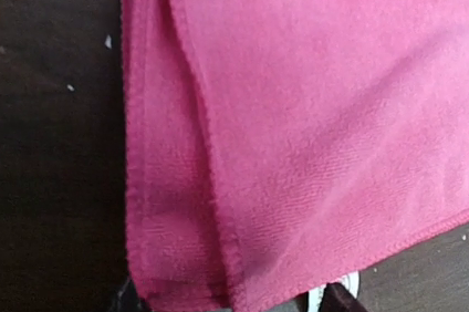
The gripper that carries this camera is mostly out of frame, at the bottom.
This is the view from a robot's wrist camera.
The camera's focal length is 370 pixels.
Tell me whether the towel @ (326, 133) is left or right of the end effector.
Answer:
right
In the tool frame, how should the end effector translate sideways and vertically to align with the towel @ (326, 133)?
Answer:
right by 3.6 cm, up by 2.3 cm
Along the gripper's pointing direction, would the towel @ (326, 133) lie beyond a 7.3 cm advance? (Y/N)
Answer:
N
